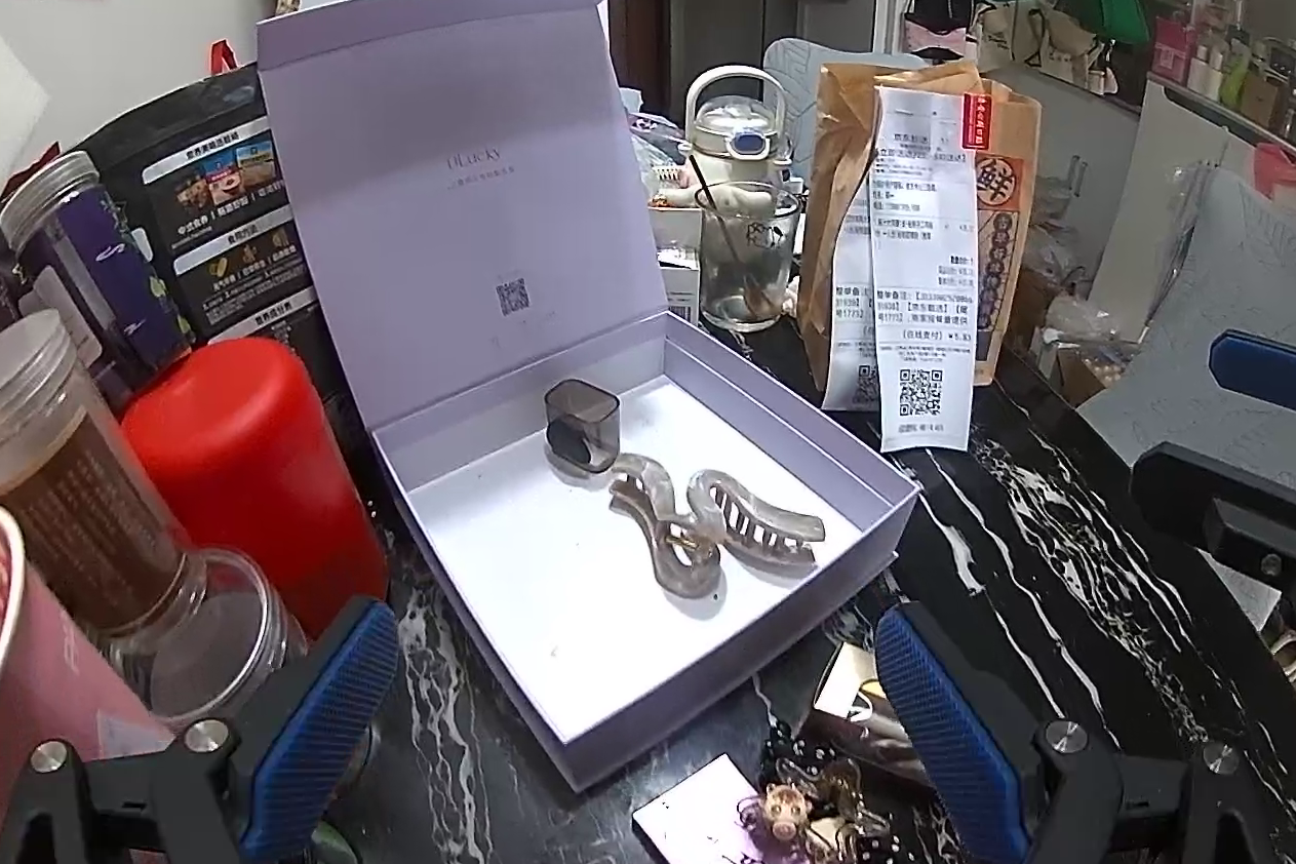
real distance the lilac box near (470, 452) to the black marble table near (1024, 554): 36.2 centimeters
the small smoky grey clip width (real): 4.6 centimeters
